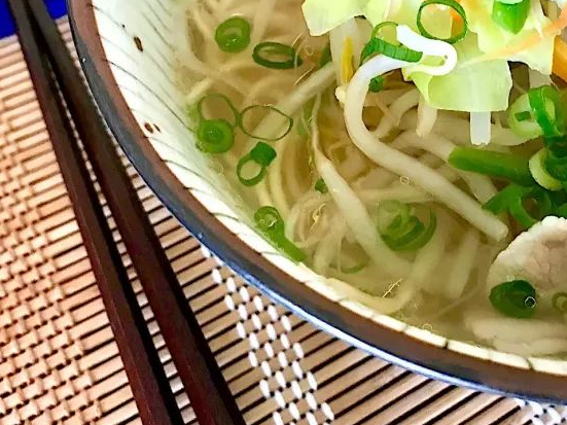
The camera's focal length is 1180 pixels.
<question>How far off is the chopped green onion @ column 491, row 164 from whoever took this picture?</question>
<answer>256mm.</answer>
